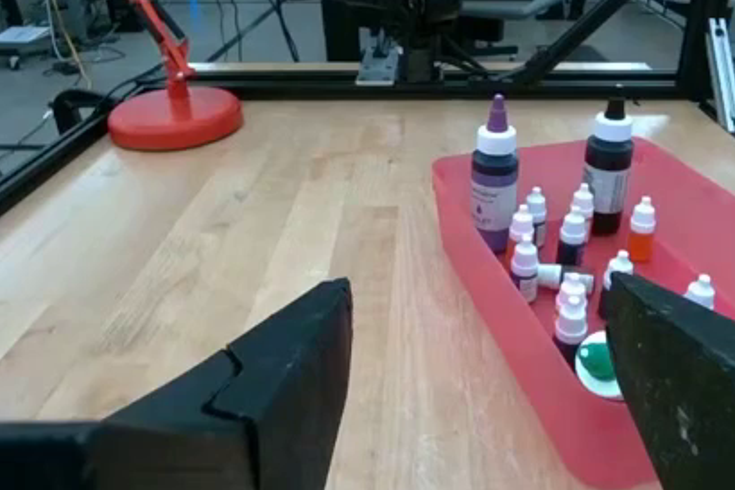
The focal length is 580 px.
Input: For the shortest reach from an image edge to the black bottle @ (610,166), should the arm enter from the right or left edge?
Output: right
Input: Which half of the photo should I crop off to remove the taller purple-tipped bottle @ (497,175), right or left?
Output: right
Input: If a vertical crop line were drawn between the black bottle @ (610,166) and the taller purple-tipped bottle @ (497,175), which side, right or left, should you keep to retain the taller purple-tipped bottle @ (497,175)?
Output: left
